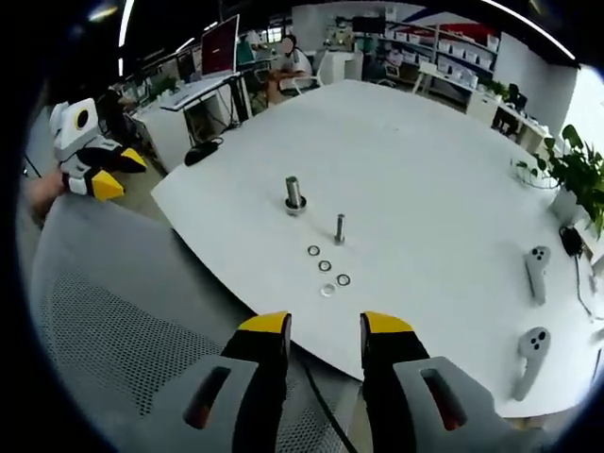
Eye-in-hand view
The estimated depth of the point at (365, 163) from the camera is 0.42 m.
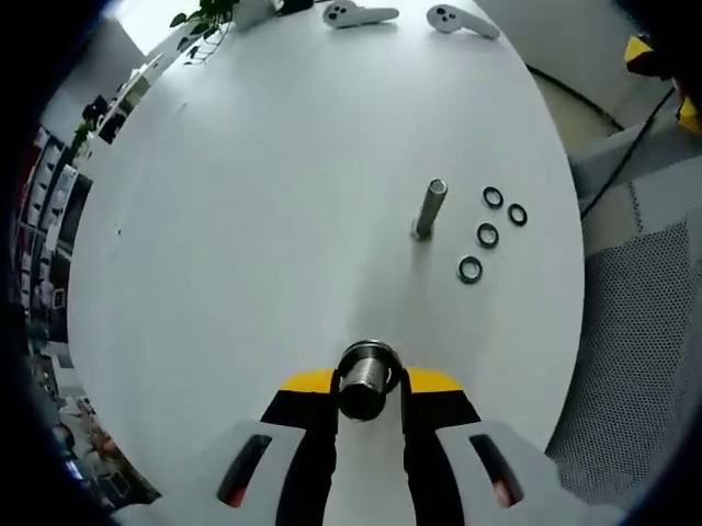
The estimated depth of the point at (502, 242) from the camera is 0.15 m.
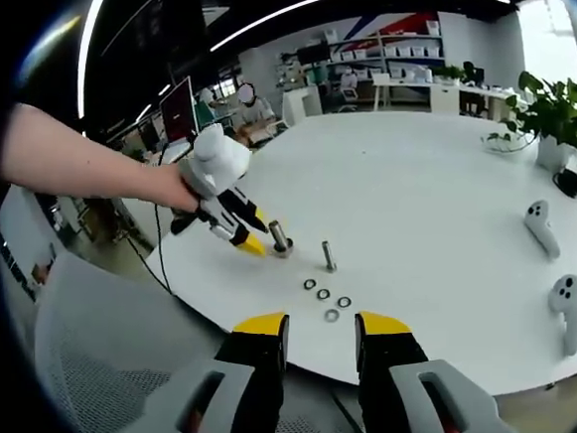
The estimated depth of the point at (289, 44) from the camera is 4.01 m.
